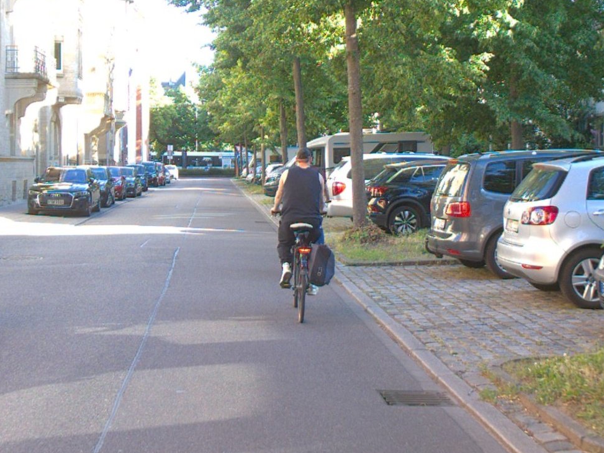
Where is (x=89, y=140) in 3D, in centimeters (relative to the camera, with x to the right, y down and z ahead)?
(-1269, -488, 5915)

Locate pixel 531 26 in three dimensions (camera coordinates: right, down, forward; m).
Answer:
(5.63, -4.69, 24.82)

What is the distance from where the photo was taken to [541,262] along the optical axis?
1104 centimetres

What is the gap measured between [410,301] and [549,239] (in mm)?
1665

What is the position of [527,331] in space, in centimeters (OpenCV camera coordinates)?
(205, 90, 939)

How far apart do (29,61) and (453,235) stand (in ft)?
95.9

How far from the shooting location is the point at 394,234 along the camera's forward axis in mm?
19111

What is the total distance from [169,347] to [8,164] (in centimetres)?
2870

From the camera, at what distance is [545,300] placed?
1138cm

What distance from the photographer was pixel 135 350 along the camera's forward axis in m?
8.39

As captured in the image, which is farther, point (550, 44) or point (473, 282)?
point (550, 44)

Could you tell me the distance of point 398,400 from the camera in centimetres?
699

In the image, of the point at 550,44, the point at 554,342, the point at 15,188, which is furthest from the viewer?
the point at 15,188

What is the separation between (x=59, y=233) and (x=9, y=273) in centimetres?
860

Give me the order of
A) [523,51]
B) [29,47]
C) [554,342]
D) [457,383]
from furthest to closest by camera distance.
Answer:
[29,47]
[523,51]
[554,342]
[457,383]

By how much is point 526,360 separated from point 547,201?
3666mm

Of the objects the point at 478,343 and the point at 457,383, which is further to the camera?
the point at 478,343

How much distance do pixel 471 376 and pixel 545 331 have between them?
6.64ft

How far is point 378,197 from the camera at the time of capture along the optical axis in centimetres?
2146

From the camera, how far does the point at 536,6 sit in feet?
91.2

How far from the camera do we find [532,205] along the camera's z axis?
36.9ft

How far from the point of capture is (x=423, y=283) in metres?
13.2

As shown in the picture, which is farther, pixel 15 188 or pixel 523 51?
pixel 15 188
